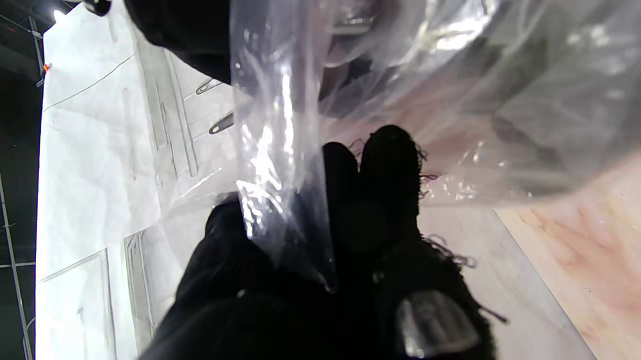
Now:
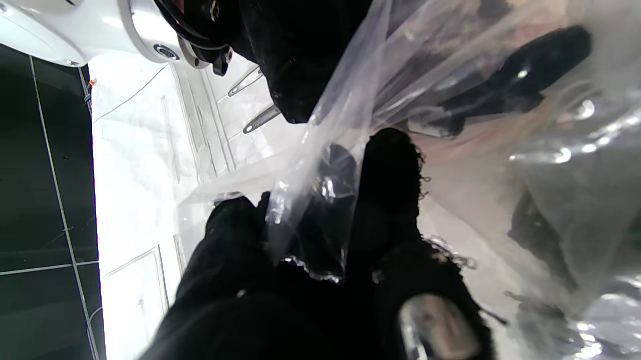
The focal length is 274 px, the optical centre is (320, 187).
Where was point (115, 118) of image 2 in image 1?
[69, 108]
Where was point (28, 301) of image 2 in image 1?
out of view
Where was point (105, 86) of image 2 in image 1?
[62, 72]
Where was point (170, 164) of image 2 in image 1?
[127, 161]
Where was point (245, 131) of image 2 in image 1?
[211, 131]
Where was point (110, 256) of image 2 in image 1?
[50, 258]
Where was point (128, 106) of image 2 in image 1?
[85, 95]
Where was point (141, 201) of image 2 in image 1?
[91, 199]
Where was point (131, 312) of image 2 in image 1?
[68, 322]
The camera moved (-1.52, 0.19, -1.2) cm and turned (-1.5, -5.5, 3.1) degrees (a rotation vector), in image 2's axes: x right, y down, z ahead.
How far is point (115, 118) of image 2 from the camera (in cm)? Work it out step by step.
In image 1: (69, 108)
Lens distortion: small
With the camera's turn undone = (69, 108) rotated by (1.5, 5.5, -3.1) degrees = (108, 119)
Disparity in x = 108 − 115 = -7 px, too small to triangulate
Estimated depth ≈ 79.7 cm
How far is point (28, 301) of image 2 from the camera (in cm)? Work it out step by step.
In image 1: out of view, so can't triangulate
Estimated depth ≈ 161.6 cm
